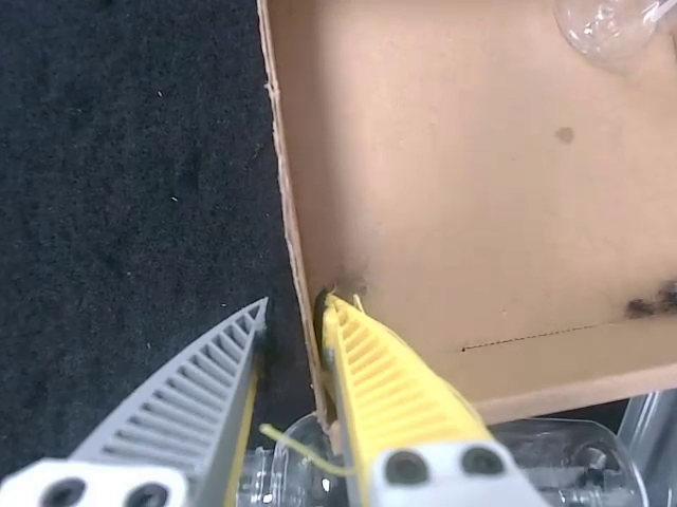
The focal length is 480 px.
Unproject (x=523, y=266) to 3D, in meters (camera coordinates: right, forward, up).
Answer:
(0.064, 0.158, -0.006)

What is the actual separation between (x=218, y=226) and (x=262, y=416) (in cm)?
6.3

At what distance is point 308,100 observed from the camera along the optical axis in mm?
160

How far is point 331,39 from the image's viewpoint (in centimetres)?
16.8

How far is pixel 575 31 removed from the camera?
0.553 ft

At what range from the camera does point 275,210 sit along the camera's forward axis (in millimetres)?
161

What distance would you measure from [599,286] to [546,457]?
5.7 centimetres

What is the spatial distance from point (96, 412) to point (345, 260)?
0.09 meters

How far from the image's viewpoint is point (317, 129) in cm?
15.8

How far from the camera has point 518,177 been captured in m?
0.16

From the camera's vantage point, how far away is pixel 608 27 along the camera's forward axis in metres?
0.17

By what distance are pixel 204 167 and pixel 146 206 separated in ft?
0.07

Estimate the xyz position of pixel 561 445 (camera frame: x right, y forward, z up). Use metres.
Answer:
(0.074, 0.152, -0.062)

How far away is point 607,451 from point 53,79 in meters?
0.22

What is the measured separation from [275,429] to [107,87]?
0.12 meters

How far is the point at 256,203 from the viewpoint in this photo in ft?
0.53

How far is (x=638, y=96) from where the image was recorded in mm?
167

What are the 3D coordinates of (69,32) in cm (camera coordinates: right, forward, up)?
(-8.7, 16.3, 7.3)
